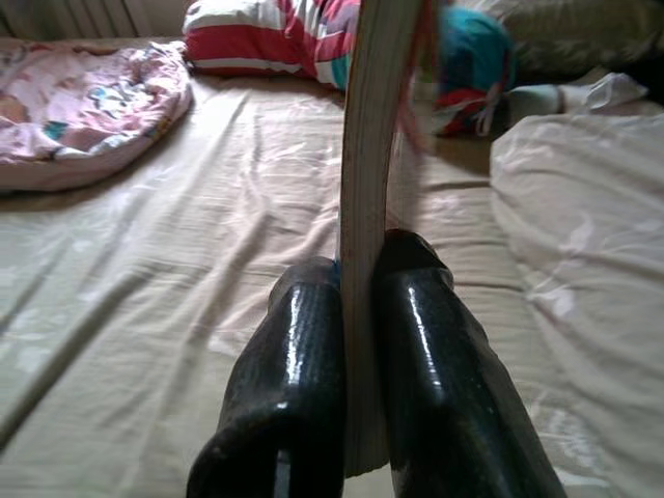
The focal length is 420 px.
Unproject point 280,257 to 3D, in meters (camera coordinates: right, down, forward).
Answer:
(-0.068, 0.019, 0.587)

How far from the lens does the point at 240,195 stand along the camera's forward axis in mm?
713

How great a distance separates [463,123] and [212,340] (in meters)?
0.569

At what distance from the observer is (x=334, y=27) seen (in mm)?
869

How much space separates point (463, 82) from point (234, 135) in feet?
1.497

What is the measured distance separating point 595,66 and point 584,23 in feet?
0.314

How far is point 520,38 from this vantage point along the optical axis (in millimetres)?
855

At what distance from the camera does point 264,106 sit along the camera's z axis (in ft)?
3.128

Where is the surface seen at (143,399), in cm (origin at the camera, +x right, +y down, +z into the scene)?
(-19.2, 16.2, 43.1)

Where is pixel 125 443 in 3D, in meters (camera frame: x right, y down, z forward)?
(-0.195, 0.191, 0.397)

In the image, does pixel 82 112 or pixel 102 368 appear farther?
pixel 82 112

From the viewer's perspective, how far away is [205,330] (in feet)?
1.624

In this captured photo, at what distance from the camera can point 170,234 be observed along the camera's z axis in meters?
0.640

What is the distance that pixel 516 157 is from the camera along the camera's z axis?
1.910 ft

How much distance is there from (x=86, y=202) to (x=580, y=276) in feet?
2.482

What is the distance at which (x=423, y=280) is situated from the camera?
0.226 ft

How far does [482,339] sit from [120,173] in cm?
85.3

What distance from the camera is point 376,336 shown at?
7.3cm

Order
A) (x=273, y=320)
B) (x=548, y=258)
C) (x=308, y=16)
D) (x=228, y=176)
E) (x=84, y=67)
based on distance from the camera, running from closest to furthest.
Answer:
(x=273, y=320) → (x=548, y=258) → (x=228, y=176) → (x=308, y=16) → (x=84, y=67)

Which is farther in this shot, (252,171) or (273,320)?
(252,171)

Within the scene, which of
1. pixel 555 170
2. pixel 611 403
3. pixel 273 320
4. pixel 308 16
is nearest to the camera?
pixel 273 320

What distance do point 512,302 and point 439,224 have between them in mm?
168

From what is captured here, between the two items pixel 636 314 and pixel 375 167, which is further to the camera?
pixel 636 314
